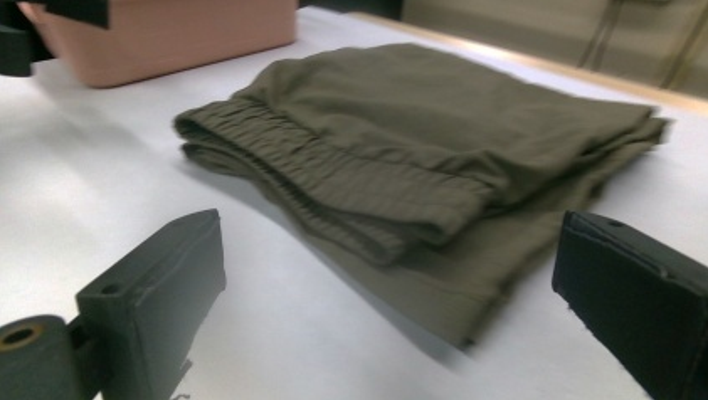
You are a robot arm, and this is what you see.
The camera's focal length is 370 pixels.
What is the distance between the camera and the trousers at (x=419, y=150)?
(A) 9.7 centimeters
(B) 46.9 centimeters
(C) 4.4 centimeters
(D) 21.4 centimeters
(D)
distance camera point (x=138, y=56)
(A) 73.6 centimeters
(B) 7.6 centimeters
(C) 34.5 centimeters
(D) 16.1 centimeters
(C)
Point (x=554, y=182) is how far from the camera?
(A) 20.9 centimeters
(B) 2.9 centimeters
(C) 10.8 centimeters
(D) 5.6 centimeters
(A)
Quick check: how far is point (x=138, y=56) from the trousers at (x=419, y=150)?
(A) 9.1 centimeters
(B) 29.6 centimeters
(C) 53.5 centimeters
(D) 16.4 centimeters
(B)
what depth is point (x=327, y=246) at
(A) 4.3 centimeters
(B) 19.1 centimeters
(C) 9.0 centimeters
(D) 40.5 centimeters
(B)
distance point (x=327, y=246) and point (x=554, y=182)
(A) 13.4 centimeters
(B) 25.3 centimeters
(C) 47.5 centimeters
(A)
